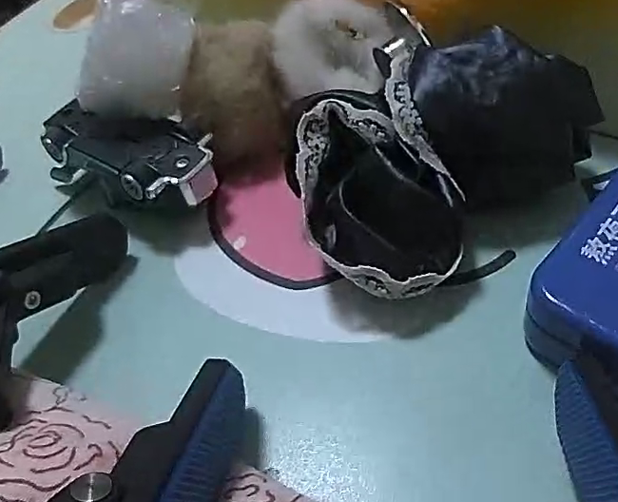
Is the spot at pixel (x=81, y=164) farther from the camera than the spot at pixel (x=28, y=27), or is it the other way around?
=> spot at pixel (x=28, y=27)
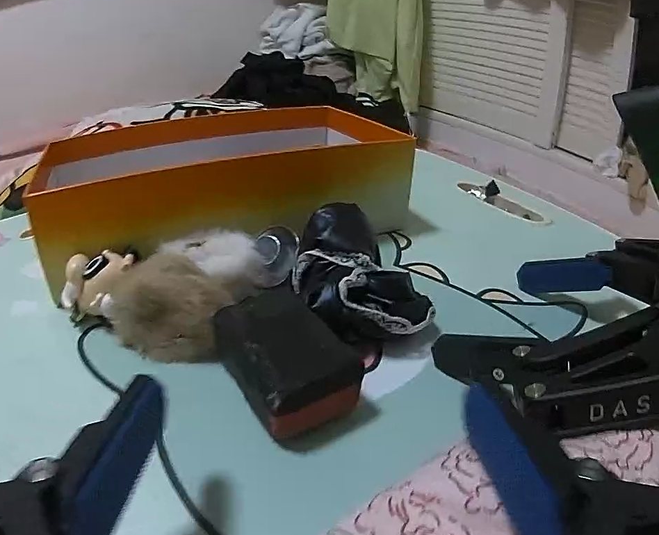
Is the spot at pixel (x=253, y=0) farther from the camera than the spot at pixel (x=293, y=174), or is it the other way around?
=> spot at pixel (x=253, y=0)
